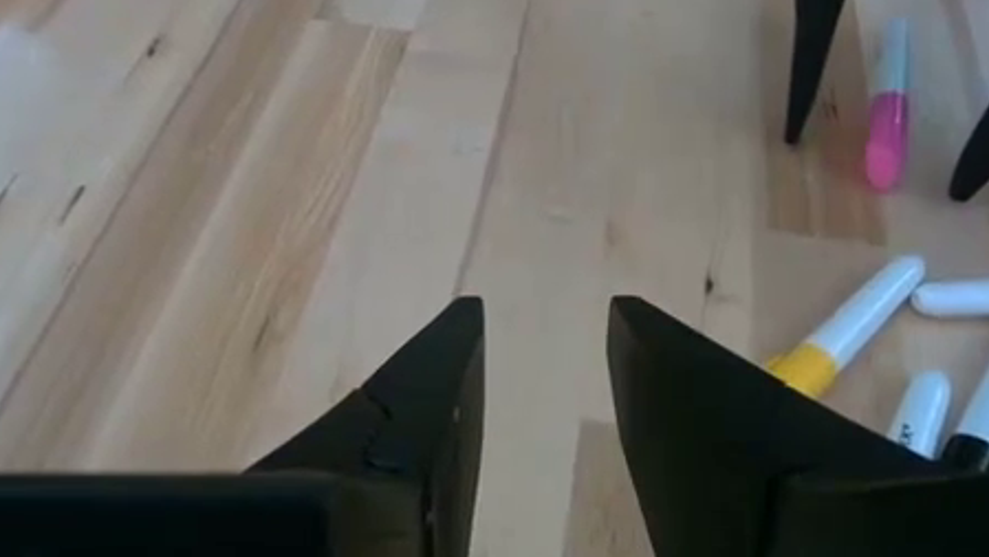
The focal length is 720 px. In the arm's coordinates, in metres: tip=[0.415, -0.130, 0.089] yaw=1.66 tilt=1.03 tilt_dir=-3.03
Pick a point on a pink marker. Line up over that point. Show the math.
Pink marker: pixel (886, 150)
Spot straight below the gripper: (543, 514)
Error right in the image ~ 0.122 m
Error up in the image ~ 0.113 m
Image right, in the arm's axes = (cos(yaw), sin(yaw)) = (cos(1.66), sin(1.66)) = (-0.089, 0.996)
Image up, in the arm's axes = (-sin(yaw), cos(yaw)) = (-0.996, -0.089)
Move = error right * image right + error up * image up = 0.122 * (-0.089, 0.996) + 0.113 * (-0.996, -0.089) = (-0.123, 0.111) m
New position = tip + move = (0.415, -0.130) + (-0.123, 0.111) = (0.292, -0.019) m
Distance to move = sqrt((-0.123)**2 + 0.111**2) = 0.166 m
Already lined up (within 0.02 m)? 0.166 >= 0.02, so no
